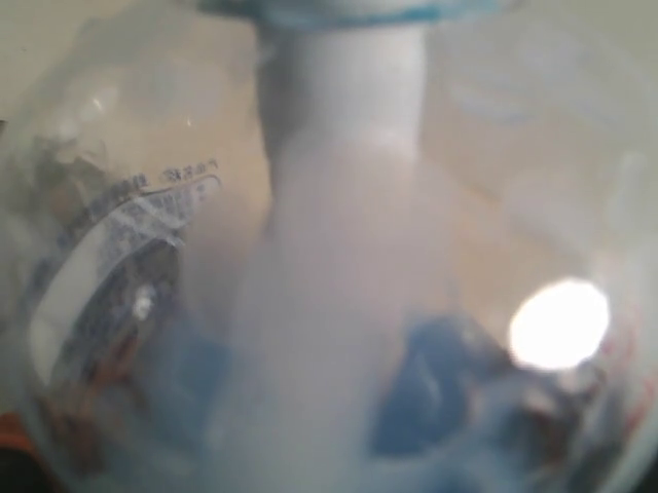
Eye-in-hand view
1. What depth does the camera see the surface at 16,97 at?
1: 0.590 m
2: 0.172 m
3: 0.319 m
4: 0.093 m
3: 0.319 m
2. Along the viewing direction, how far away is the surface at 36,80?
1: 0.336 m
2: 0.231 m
1: 0.336 m
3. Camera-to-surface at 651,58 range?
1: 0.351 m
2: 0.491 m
1: 0.351 m
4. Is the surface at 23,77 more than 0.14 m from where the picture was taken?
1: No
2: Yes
2: Yes
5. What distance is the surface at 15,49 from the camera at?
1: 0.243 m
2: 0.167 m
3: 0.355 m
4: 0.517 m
3: 0.355 m
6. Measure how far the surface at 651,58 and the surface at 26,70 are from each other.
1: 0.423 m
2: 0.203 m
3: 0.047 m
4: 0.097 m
1: 0.423 m
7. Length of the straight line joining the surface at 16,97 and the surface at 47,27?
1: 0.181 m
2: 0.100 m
2: 0.100 m
